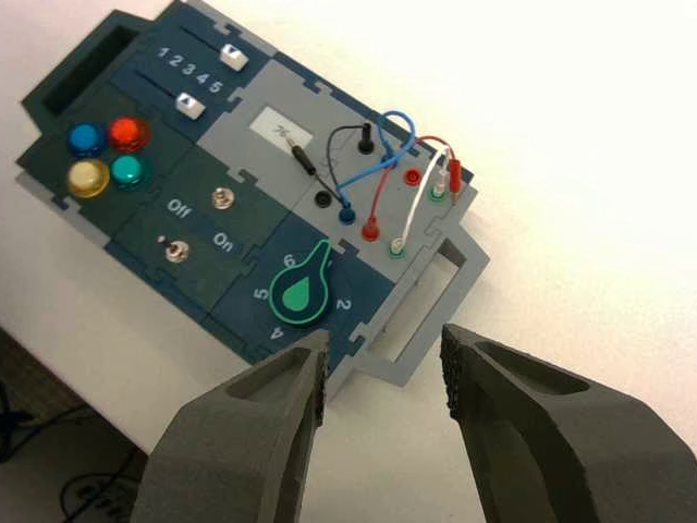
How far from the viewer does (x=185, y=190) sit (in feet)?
1.209

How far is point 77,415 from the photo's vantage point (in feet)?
2.792

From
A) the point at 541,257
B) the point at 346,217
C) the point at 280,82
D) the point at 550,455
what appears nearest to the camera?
the point at 550,455

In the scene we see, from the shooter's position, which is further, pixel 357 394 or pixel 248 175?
pixel 357 394

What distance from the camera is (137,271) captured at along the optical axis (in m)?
0.355

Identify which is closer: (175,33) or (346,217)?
(346,217)

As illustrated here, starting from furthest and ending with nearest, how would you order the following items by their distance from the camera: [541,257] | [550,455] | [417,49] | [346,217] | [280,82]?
[417,49] → [541,257] → [280,82] → [346,217] → [550,455]

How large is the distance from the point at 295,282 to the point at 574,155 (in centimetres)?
31.9

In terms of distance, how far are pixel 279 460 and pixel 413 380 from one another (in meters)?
0.354

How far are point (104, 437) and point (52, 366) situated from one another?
0.505 m

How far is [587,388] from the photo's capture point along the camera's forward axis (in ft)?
0.292

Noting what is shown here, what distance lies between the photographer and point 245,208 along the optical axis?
14.30 inches

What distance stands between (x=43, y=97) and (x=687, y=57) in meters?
0.631

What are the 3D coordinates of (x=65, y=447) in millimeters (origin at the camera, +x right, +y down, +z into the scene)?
(-450, 296, 745)

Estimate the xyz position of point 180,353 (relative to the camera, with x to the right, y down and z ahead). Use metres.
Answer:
(-0.153, 0.084, 0.425)

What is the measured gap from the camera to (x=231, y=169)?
37.2cm

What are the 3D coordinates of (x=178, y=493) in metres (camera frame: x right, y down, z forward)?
(-0.025, 0.034, 0.069)

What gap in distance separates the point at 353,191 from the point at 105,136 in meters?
0.209

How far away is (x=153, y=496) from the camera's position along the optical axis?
6.9cm

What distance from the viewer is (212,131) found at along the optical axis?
0.380m

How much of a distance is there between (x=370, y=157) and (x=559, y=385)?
29.8cm

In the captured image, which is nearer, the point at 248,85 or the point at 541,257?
the point at 248,85

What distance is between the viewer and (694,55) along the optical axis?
1.576 feet
